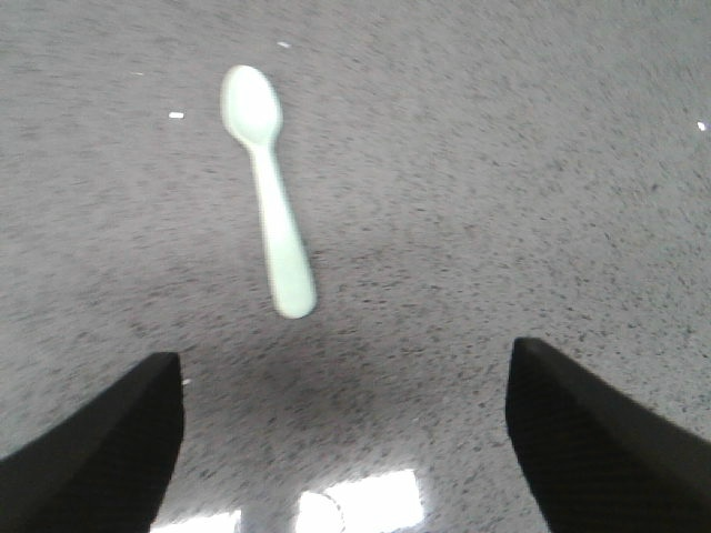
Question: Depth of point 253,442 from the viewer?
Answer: about 11.3 inches

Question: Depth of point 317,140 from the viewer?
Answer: about 13.6 inches

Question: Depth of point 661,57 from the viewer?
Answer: about 15.6 inches

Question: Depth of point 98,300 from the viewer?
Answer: about 11.9 inches

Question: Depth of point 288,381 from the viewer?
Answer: about 11.8 inches

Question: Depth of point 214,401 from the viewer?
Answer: about 11.5 inches

